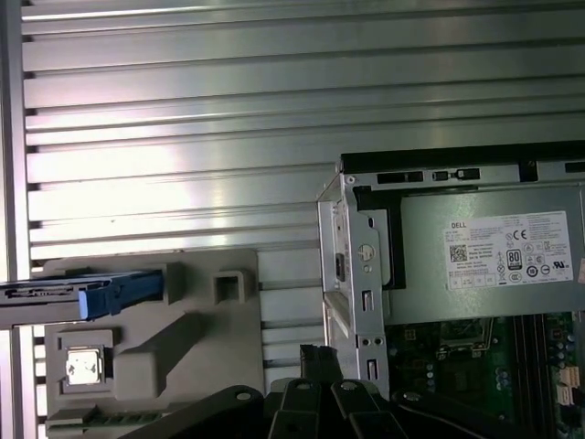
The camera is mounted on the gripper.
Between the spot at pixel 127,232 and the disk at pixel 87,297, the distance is 17.8 centimeters.
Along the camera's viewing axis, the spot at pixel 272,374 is 36.7 centimeters out.
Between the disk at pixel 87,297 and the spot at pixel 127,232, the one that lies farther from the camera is the spot at pixel 127,232.
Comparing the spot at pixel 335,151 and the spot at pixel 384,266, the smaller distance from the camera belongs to the spot at pixel 384,266.
